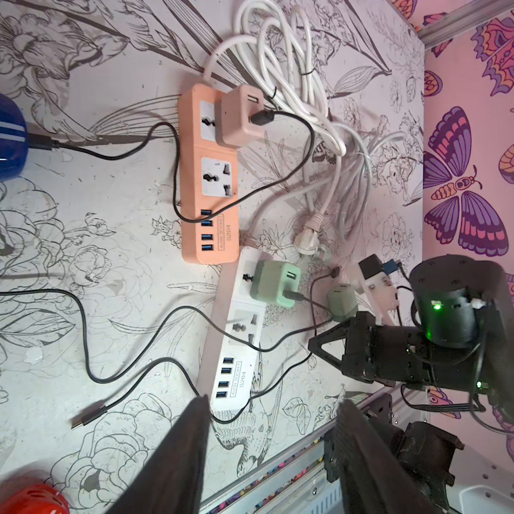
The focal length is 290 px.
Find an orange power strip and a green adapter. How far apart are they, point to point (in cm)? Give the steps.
Orange power strip: pixel (207, 159), depth ≈ 27.6 cm
Green adapter: pixel (275, 273), depth ≈ 28.9 cm
Offset in the image plane ≈ 12.2 cm
Depth offset = 28.9 − 27.6 = 1.3 cm
Straight-line distance = √(offset in the image plane² + depth offset²) = √(12.2² + 1.3²) = 12.3 cm
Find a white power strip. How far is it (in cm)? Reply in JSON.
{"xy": [238, 313], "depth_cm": 30.3}
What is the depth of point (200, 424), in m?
0.086
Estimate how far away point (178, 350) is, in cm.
29.2
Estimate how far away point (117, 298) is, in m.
0.255
